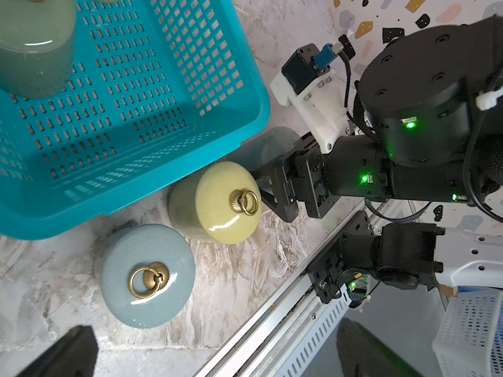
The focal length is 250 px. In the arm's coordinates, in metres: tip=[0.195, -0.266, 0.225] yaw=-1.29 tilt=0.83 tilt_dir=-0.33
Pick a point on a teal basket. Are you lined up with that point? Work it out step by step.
Teal basket: at (162, 101)
Spot straight below the gripper: (135, 286)
Error right in the picture: about 0.044 m
Error up in the picture: about 0.195 m
Picture right, in the arm's axes = (cos(yaw), sin(yaw)) = (cos(-1.29), sin(-1.29)) = (0.277, -0.961)
Picture up, in the arm's axes = (-sin(yaw), cos(yaw)) = (0.961, 0.277)
Move = error right * picture right + error up * picture up = 0.044 * (0.277, -0.961) + 0.195 * (0.961, 0.277) = (0.200, 0.012) m
Goal = tip + move = (0.195, -0.266) + (0.200, 0.012) = (0.395, -0.254) m
Distance to move = sqrt(0.200^2 + 0.012^2) = 0.200 m
Lined up (within 0.02 m)? 0.200 >= 0.02, so no
